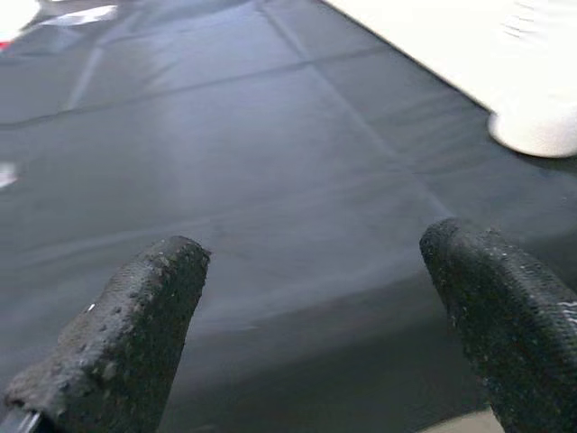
In terms of distance to the camera, which is greater: the point at (x=364, y=31) or the point at (x=237, y=103)? Reply in plain English. Answer: Looks like the point at (x=364, y=31).
Along the viewing direction, how far away is the point at (x=491, y=332) (inches)? Roughly is fine. Reply in plain English. Answer: Somewhere near 3 in.
How much distance separates the camera from the point at (x=458, y=196) (inches)? Roughly is fine. Reply in plain English. Answer: 9 in, roughly.
What's the difference between how far the point at (x=407, y=224) is and how far the point at (x=517, y=354) is from the camera (inches)? Roughly is fine. Reply in plain English. Answer: Around 6 in, I think.
What's the camera depth reading for the point at (x=158, y=326) (inches)? Roughly is fine. Reply in plain English. Answer: Looks like 3 in.
